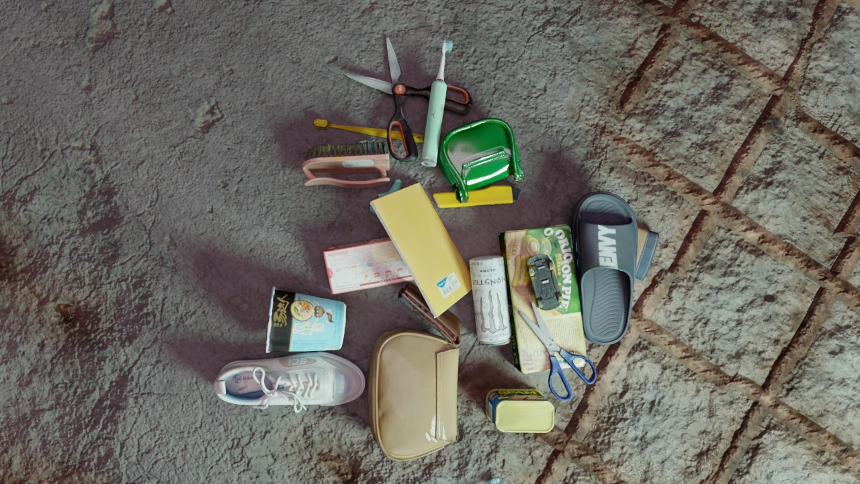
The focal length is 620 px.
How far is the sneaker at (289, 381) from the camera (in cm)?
99.7
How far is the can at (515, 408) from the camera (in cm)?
102.4
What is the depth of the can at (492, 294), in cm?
103.5
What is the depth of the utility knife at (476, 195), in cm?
106.7
